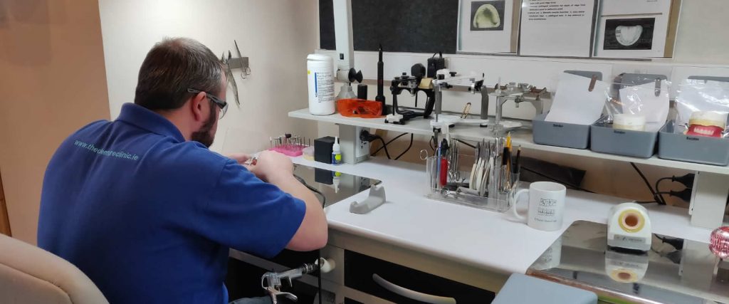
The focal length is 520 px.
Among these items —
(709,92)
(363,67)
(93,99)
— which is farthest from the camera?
(363,67)

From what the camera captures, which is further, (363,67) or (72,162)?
(363,67)

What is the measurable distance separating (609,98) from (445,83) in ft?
1.61

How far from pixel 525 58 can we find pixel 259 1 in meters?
1.06

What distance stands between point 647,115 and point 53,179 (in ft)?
5.10

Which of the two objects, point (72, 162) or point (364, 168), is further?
point (364, 168)

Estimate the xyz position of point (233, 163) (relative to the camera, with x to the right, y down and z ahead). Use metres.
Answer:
(-0.28, 0.02, 1.11)

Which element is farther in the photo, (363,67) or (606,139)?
(363,67)

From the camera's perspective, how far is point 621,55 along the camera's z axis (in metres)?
1.67

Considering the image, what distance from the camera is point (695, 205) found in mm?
1427

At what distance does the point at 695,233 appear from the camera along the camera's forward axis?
139 cm

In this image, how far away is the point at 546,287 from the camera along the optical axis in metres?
1.06

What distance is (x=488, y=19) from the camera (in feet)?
6.17

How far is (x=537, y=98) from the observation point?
5.41ft

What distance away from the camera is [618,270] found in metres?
1.16

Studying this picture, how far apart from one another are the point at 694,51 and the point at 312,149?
1381 mm

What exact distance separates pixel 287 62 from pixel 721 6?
1.58 m

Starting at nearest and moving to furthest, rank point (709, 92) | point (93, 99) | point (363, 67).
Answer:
point (709, 92), point (93, 99), point (363, 67)

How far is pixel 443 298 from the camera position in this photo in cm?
130

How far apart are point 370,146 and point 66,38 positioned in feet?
3.96

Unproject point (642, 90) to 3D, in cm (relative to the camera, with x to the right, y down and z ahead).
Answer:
(80, -18, 150)

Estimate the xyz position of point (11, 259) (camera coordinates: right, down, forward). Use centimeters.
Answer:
(-57, 17, 84)

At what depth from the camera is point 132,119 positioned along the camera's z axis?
3.76 feet
